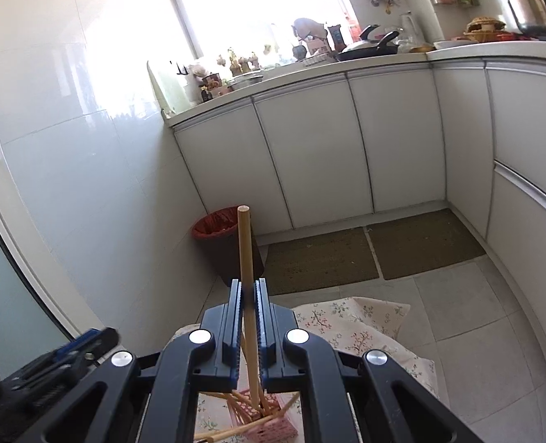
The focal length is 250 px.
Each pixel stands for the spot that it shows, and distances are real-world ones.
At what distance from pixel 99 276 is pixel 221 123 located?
77.7 centimetres

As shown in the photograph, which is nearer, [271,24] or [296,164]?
[296,164]

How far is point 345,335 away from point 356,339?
2.6 cm

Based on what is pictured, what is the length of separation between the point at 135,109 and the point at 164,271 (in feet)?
2.116

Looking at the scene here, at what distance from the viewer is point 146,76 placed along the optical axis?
35.16 inches

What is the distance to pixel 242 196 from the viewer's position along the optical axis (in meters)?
1.182

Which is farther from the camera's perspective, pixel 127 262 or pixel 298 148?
pixel 298 148

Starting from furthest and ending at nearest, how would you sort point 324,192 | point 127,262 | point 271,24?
point 271,24
point 324,192
point 127,262

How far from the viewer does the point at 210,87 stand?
137.9 centimetres

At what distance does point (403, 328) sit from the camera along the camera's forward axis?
0.671m

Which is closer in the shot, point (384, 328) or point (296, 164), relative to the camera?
point (384, 328)

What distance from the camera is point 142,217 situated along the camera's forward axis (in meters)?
0.791

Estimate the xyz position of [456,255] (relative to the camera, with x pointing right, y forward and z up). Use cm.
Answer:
(76.2, 83.1, -13.2)

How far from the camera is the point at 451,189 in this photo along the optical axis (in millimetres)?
965

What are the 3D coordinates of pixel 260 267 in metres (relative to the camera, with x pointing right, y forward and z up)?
(-0.055, 1.135, -0.211)

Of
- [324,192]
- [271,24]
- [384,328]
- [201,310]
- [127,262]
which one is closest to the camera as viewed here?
[384,328]

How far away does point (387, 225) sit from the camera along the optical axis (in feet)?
3.830

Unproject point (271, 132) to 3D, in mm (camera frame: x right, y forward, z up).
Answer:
(-1, 1014, 374)

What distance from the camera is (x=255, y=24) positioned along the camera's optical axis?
1.278 meters

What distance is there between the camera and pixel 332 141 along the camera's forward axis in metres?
1.005

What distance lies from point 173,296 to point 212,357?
0.896 m

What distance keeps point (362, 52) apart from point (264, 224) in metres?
0.965

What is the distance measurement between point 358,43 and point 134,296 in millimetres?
1437
